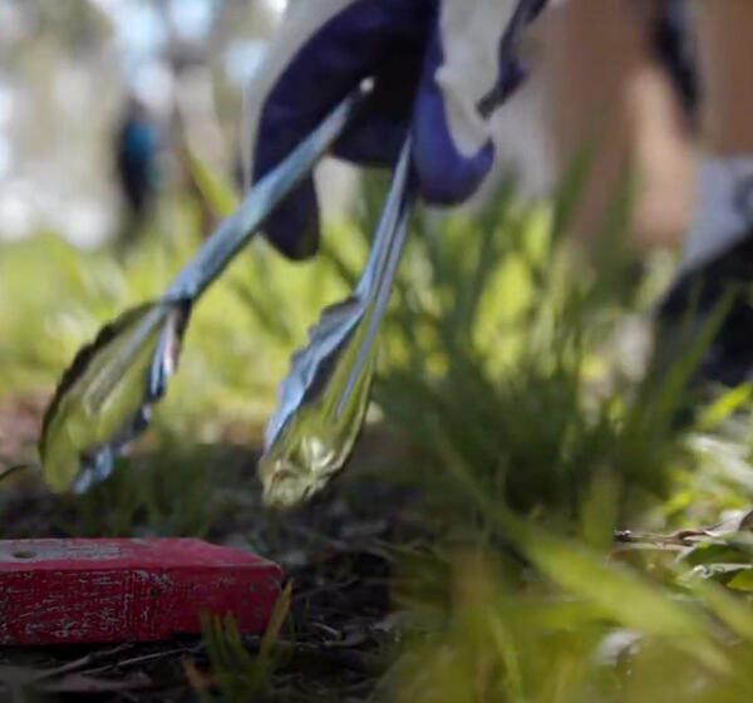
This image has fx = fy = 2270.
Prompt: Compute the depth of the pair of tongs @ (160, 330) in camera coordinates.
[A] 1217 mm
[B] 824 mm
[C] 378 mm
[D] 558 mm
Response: B

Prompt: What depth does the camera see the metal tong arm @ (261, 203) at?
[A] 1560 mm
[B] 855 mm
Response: B

